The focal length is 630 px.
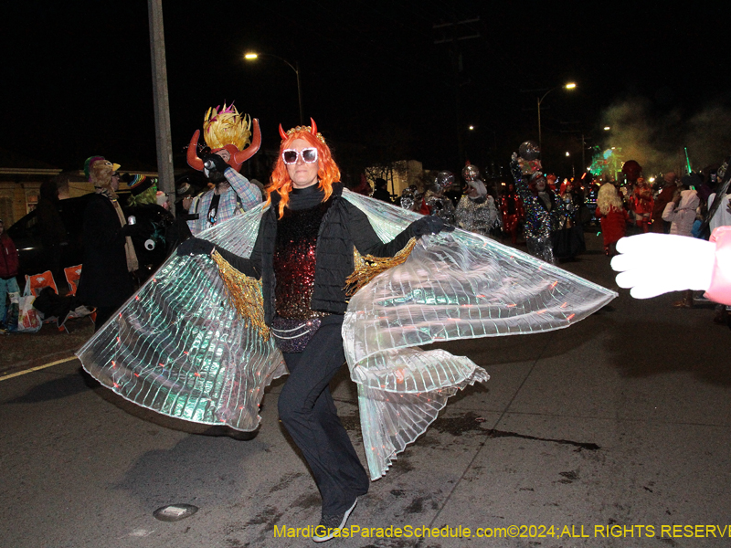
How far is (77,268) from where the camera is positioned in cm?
948

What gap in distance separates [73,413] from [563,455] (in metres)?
3.99

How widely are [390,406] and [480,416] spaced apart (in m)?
1.58

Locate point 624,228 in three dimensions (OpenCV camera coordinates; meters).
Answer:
(5.83, -1.02, 14.30)

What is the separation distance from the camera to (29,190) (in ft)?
87.5

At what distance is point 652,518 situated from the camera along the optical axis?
10.5 ft

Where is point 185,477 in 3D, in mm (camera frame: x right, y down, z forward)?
(-1155, 1301, 3980)

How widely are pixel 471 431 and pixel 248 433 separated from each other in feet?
5.30

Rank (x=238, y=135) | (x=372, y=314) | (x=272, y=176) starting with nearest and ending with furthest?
(x=372, y=314) → (x=272, y=176) → (x=238, y=135)

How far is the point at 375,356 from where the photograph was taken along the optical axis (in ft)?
10.0

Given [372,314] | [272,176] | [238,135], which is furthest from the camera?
[238,135]

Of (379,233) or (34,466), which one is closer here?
(379,233)

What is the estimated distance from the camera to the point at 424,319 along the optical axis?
122 inches

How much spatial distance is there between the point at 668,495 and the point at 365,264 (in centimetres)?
205

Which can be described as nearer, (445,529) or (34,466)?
(445,529)

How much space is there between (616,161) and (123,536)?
2893cm

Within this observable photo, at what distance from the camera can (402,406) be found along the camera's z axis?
3.60 metres

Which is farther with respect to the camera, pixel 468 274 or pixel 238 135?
pixel 238 135

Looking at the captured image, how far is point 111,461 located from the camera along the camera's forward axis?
425 cm

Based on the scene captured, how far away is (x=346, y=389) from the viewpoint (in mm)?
5701

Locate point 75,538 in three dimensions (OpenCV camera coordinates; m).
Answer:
(-1.52, 1.38, 3.23)

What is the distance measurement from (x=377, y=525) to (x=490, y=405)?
206 centimetres

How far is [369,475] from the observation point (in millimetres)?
3815
